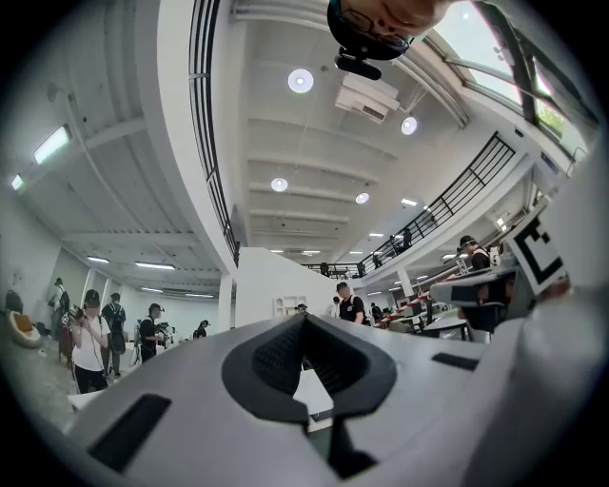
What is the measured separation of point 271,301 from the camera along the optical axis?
4.332m

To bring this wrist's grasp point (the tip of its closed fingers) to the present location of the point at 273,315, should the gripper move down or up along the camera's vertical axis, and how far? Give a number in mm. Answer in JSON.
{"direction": "down", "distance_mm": 2188}

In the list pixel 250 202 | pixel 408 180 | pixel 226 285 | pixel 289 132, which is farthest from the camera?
pixel 250 202

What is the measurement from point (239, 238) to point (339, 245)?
277.81 inches

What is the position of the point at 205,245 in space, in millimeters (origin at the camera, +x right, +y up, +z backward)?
(-1759, -52, -2272)

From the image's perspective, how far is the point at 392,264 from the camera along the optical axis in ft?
18.442

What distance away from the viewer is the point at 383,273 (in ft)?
20.227

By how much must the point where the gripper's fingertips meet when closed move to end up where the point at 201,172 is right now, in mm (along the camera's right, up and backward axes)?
(-1395, 1007, -1481)

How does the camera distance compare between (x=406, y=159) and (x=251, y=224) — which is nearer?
(x=406, y=159)

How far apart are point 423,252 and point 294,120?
6412 mm

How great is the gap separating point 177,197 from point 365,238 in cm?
984.1

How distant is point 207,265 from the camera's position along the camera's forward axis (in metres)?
3.641

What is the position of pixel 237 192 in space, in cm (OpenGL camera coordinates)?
(-230.3, 174.9, -458.2)

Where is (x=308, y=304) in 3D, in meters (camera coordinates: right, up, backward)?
(0.161, -2.072, -4.579)

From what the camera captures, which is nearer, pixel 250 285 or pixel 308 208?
pixel 250 285

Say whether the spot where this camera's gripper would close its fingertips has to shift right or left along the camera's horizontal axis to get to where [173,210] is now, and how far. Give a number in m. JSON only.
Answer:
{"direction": "left", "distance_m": 2.071}

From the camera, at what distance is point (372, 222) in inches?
299.55

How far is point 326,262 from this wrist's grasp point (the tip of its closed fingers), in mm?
11834

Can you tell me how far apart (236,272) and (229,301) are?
123.6 cm

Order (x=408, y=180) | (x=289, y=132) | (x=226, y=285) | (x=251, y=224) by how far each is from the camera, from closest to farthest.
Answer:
(x=226, y=285) → (x=289, y=132) → (x=408, y=180) → (x=251, y=224)

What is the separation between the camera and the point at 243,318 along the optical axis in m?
3.903

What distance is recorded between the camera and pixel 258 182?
6.037 meters

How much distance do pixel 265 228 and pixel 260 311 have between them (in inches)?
217.40

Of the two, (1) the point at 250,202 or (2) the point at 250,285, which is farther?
(1) the point at 250,202

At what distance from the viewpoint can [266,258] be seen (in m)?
5.127

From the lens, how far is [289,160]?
16.700 ft

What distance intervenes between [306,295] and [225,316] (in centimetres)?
262.3
